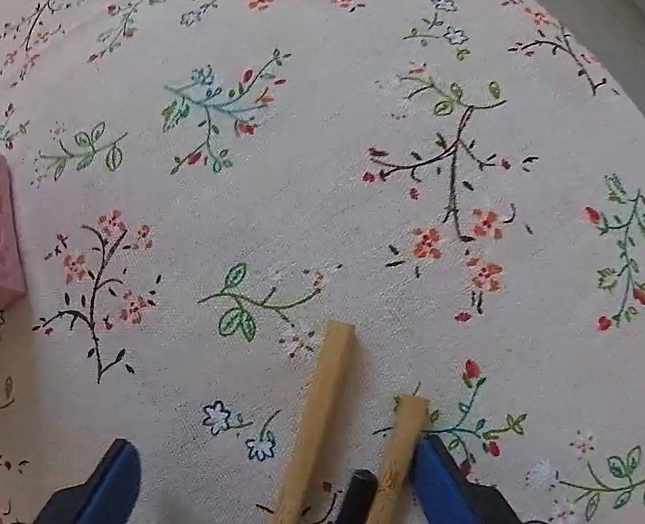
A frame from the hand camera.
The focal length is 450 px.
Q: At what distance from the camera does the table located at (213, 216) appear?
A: 14 cm
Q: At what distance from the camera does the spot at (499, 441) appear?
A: 11 cm
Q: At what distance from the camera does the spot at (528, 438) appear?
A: 11 cm
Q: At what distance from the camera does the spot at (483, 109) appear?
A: 14 cm
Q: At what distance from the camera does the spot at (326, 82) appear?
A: 15 cm
